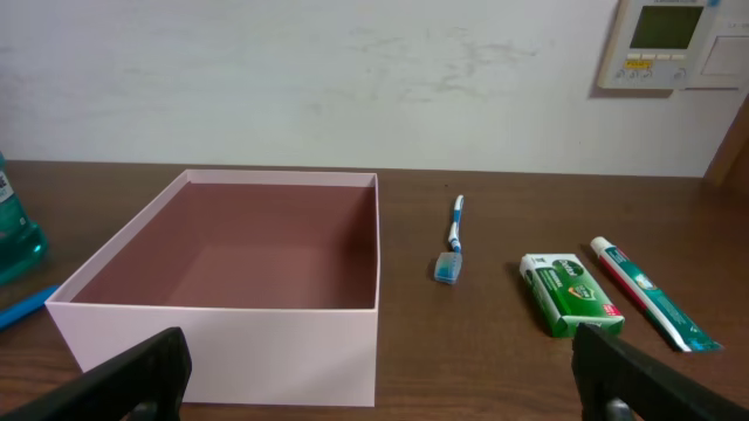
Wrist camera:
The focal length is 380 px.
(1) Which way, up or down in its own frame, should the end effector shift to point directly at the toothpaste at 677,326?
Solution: Down.
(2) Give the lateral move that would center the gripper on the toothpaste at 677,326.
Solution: 25.6 cm right.
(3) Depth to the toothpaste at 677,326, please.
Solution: 31.6 cm.
